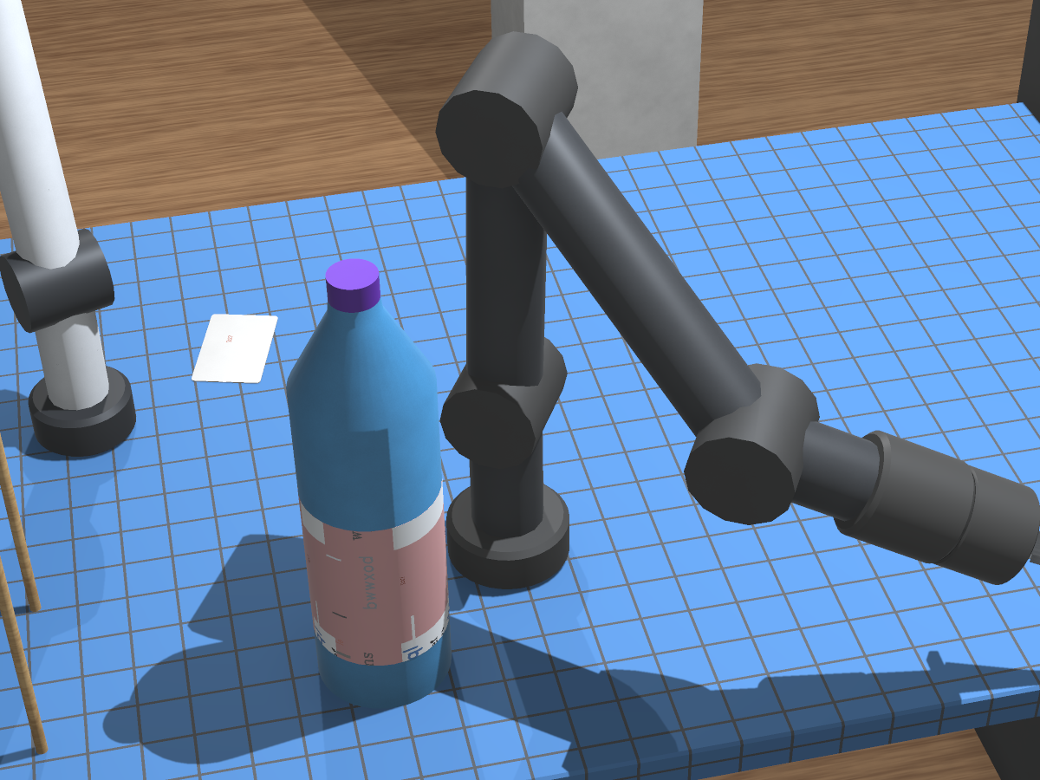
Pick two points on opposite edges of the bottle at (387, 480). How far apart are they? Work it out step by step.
Physical span ≈ 8.6 cm
Edge pixels: (298, 491), (441, 475)
Span in the image = √((441 - 298)² + (491 - 475)²) = 144 px
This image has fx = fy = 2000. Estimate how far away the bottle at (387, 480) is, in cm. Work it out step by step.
Depth = focal length · physical span / span in the image = 2000 · 8.6 / 144 = 119.4 cm
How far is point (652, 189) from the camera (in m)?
1.75
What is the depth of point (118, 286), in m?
1.65
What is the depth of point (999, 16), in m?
3.46
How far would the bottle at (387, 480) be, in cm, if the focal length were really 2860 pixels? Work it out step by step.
Depth = focal length · physical span / span in the image = 2860 · 8.6 / 144 = 170.8 cm
